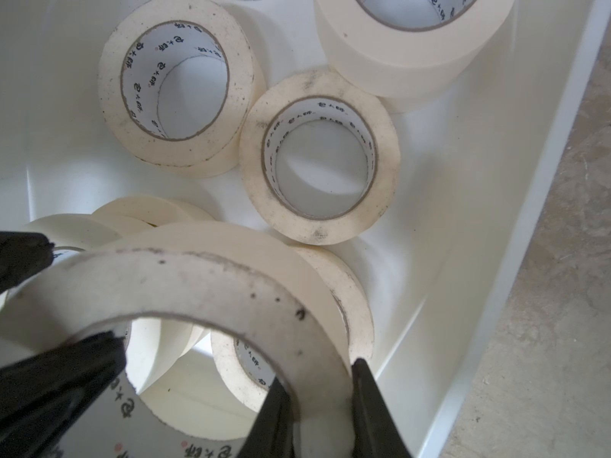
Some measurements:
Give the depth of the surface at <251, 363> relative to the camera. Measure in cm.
~19.2cm
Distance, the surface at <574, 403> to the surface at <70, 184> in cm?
~45.0cm
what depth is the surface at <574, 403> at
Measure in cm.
~19.7cm
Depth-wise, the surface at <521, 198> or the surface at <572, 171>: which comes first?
The surface at <521, 198>
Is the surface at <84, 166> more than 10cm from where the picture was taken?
Yep
